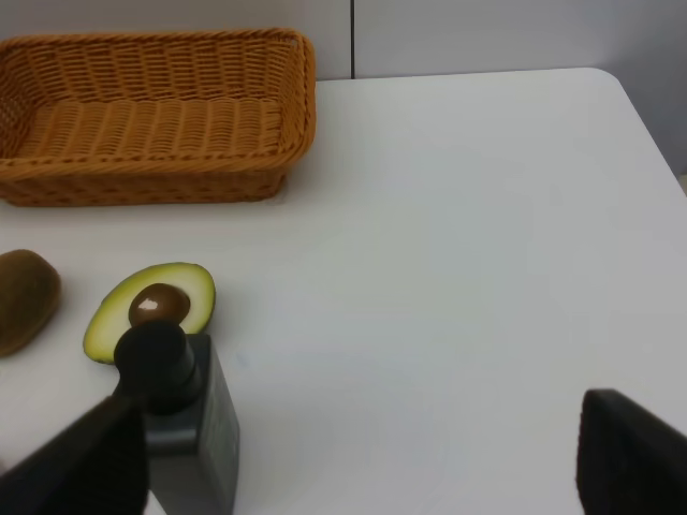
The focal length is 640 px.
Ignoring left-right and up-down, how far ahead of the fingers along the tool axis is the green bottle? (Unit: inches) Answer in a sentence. Ignoring sideways offset, the green bottle is ahead of the fingertips along the tool axis by 6.0 inches.
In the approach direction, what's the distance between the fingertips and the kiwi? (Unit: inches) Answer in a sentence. Only counting the approach direction, the kiwi is forward of the fingertip plane by 12.3 inches.
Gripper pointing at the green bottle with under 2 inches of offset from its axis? no
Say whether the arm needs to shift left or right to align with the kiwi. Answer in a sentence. Measured against the claw, the kiwi lies left.
